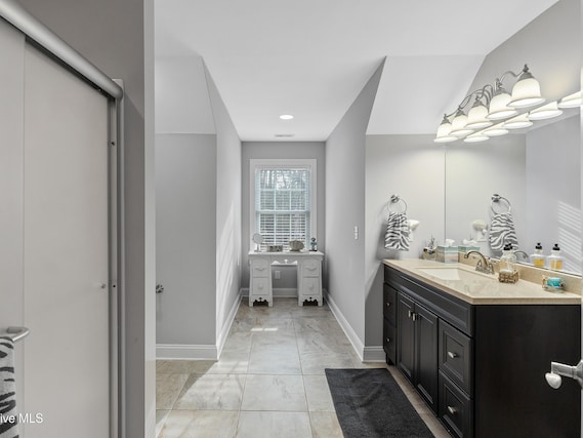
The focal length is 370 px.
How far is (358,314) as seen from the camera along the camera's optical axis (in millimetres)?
3547

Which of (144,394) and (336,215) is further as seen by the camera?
(336,215)

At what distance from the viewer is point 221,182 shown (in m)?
3.61

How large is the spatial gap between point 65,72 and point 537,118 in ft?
8.28

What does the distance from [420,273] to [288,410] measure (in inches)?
50.4

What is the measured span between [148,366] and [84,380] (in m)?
0.33

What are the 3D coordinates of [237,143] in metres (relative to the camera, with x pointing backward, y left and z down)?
(-5.10, 0.76, -1.06)

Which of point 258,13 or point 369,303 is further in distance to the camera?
point 369,303

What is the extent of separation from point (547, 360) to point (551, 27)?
179cm

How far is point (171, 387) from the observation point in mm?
2716

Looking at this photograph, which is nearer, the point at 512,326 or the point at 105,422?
the point at 105,422

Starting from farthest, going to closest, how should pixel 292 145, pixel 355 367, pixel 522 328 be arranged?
pixel 292 145 > pixel 355 367 > pixel 522 328

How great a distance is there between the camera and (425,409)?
247cm

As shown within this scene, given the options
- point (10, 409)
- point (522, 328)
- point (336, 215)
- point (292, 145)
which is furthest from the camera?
point (292, 145)

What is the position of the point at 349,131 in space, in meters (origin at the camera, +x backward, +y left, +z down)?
(-3.94, -0.62, -0.93)

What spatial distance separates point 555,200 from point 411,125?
1387 millimetres

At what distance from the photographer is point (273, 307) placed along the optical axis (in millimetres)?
5201

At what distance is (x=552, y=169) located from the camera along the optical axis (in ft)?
7.13

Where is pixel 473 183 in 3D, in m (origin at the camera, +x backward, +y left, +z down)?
(-3.02, -1.48, -0.29)

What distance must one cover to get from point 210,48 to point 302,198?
3612 millimetres

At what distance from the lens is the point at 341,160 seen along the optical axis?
4.44 metres

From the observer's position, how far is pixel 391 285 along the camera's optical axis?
308 cm

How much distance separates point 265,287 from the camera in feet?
17.4
